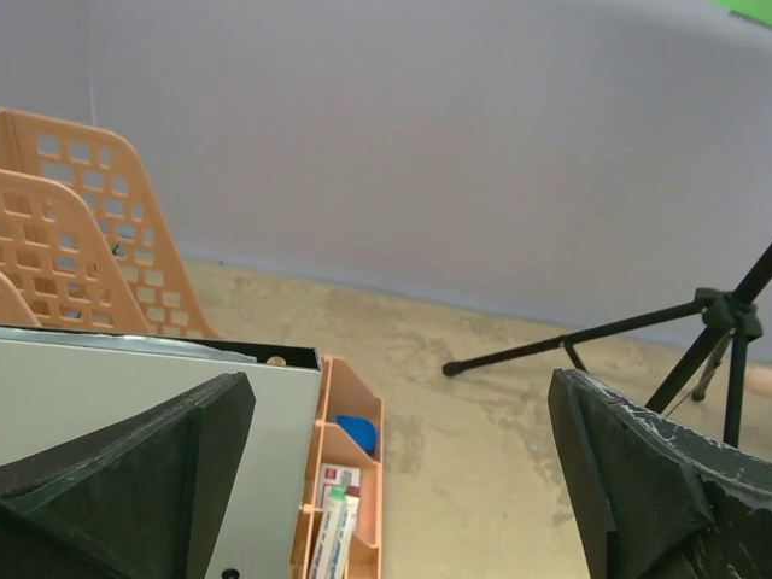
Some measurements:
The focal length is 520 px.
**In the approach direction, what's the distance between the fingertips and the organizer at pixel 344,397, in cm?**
19.4

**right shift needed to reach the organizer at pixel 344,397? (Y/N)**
N

